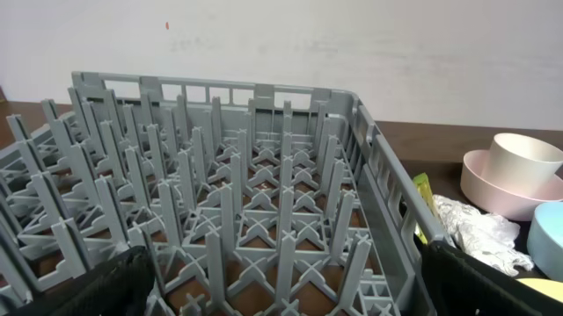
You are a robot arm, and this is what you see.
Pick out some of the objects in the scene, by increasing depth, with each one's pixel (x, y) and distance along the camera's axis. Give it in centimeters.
crumpled white plastic wrapper: [489, 239], 30.7 cm
gray plastic dish rack: [91, 213], 31.1 cm
white cup: [519, 164], 33.2 cm
pink bowl: [490, 197], 35.8 cm
yellow green packet: [421, 182], 38.2 cm

